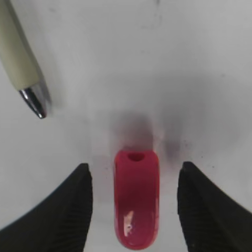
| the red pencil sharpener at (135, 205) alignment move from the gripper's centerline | right: 0.0 cm, then down: 0.5 cm |
